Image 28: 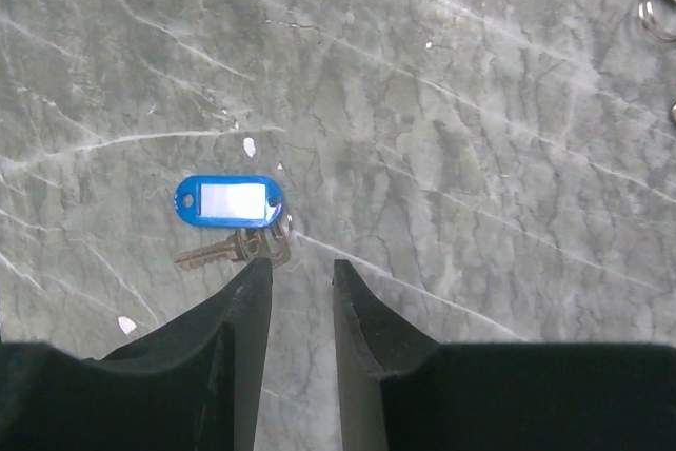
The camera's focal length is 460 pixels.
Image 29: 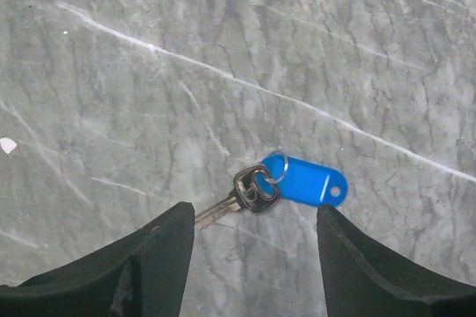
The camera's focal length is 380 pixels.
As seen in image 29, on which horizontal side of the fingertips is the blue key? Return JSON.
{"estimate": "right"}

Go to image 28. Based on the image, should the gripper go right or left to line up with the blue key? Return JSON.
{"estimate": "left"}

